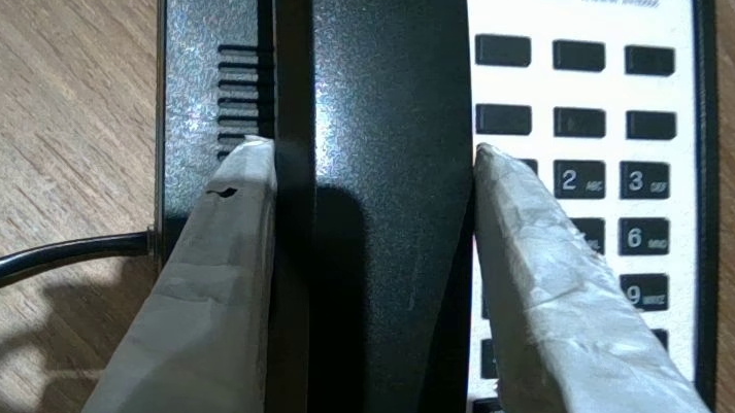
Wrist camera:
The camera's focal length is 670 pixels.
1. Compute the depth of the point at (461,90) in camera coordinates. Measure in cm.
10.6 centimetres
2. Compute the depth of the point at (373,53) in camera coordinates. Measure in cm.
10.1 centimetres
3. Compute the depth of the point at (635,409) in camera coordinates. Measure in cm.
6.3 centimetres
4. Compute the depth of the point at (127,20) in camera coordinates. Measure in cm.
19.8 centimetres
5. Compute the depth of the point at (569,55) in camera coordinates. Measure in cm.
18.0 centimetres
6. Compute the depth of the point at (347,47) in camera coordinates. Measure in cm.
10.0 centimetres
